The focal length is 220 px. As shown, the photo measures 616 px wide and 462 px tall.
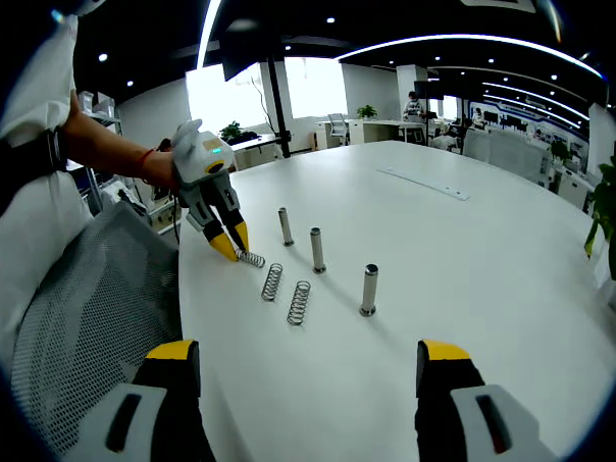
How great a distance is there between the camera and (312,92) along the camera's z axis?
14.894 ft

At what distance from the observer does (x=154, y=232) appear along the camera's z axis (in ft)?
1.098

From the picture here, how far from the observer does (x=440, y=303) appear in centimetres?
19.3

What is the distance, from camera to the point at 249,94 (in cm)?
382.7

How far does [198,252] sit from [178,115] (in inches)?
181.40

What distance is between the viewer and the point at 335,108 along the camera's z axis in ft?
16.201

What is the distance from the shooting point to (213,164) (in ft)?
0.782

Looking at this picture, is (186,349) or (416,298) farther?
(416,298)

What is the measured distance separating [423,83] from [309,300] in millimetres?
4009

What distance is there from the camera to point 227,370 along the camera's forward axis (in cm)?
15.9

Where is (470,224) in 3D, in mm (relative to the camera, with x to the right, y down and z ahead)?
(297, -16, 312)

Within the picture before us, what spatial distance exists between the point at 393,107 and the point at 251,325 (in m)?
7.212

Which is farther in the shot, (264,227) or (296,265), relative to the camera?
(264,227)

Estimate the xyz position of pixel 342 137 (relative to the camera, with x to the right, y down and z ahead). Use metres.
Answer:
(0.741, -2.069, 4.368)

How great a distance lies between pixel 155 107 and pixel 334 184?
187.58 inches

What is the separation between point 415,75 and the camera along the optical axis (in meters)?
3.881

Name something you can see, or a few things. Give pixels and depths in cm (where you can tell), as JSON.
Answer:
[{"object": "grey mesh chair", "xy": [83, 317]}, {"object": "pins", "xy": [316, 249], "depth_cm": 24.8}]

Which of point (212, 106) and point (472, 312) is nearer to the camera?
point (472, 312)
